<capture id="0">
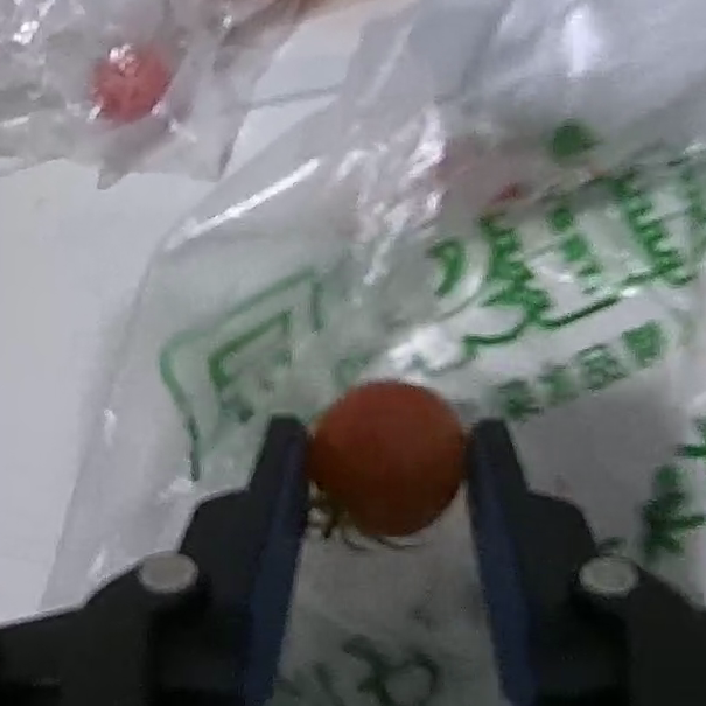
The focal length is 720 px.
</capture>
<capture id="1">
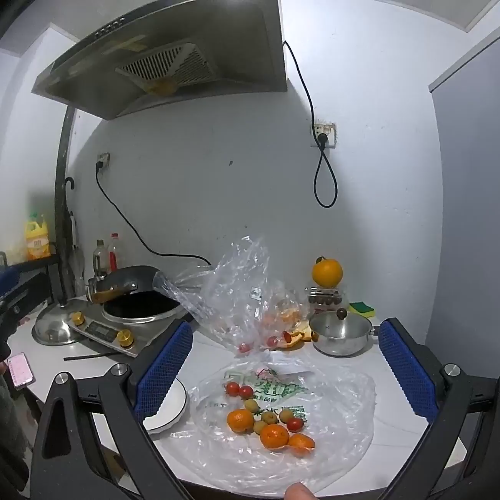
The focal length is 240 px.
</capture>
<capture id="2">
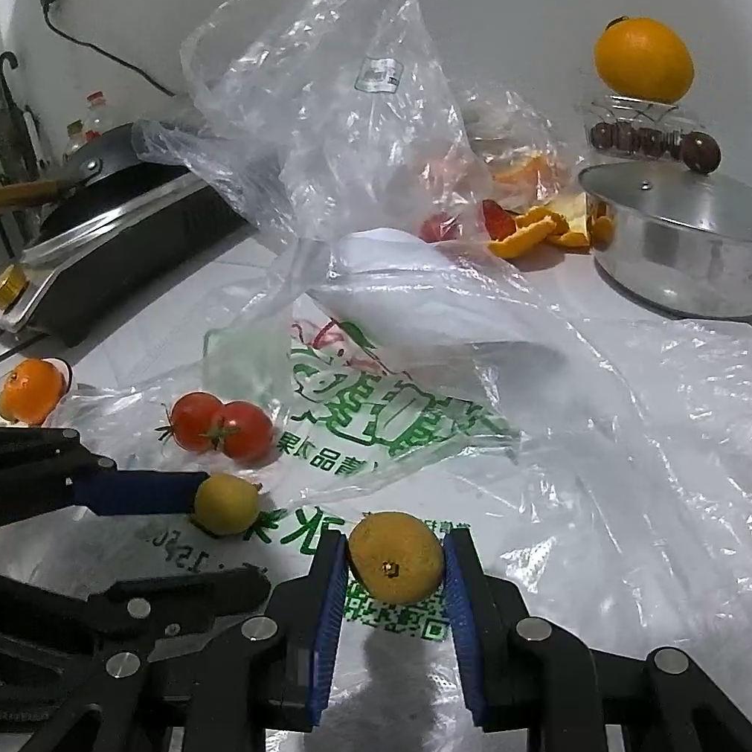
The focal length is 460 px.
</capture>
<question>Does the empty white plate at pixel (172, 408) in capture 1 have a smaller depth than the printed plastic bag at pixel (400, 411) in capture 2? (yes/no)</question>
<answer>No.</answer>
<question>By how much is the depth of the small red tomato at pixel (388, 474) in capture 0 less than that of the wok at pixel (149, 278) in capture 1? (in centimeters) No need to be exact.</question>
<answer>54 centimeters.</answer>
